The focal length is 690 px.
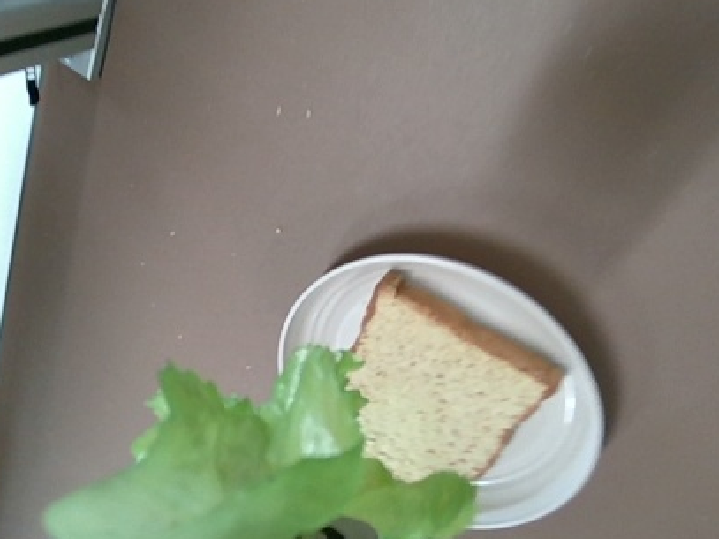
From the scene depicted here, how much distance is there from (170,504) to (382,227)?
0.965ft

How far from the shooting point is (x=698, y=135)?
31.7 cm

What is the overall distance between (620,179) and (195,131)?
0.815 feet

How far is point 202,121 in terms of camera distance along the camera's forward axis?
0.415 meters

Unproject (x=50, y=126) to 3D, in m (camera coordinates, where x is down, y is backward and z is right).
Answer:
(-0.101, -0.464, -0.217)

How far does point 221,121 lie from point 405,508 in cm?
31.0

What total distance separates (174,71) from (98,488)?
0.335m

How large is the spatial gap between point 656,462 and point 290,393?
0.331m

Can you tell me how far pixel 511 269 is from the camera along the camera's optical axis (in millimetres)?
384

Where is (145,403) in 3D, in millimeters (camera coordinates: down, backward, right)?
(112, -568, -179)

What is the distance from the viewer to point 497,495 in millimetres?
439

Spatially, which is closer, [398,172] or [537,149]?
[537,149]

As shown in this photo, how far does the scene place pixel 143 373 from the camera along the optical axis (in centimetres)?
55.0

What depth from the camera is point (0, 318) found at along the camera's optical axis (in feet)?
1.952

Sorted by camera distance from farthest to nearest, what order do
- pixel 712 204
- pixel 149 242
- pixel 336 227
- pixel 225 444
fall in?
pixel 149 242, pixel 336 227, pixel 712 204, pixel 225 444

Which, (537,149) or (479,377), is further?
(479,377)

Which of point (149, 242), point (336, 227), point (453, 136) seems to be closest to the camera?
point (453, 136)

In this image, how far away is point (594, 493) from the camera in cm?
43.3

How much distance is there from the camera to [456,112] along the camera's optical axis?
354 millimetres

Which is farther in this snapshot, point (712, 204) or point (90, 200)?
point (90, 200)

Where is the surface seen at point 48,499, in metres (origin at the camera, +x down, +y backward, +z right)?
(0.241, -0.706, -0.327)

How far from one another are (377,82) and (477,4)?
0.216 ft

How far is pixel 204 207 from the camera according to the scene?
0.446 meters
